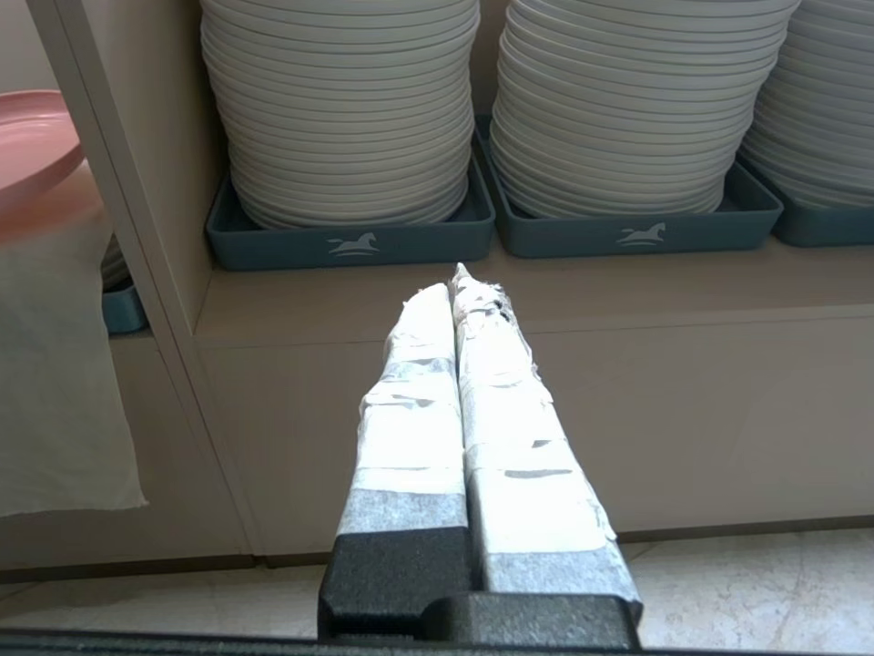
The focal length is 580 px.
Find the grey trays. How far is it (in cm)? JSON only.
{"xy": [351, 241], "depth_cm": 52.2}
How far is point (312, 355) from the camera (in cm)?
49.3
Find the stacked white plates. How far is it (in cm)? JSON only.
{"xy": [343, 100], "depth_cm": 45.4}
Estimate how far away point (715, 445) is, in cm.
61.0
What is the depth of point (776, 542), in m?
0.740
